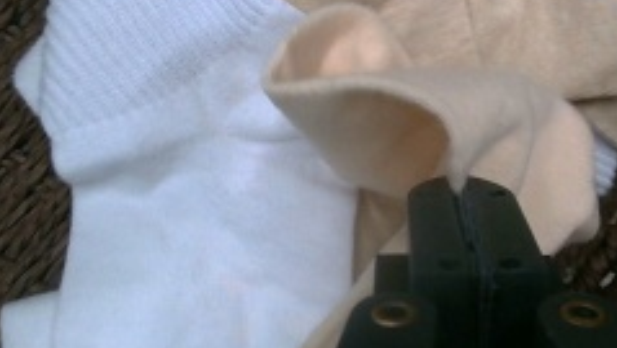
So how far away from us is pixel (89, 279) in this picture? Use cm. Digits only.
16.3

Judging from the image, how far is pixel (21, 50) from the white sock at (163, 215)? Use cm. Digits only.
6.5

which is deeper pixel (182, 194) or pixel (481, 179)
pixel (182, 194)

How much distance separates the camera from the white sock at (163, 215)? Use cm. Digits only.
16.8

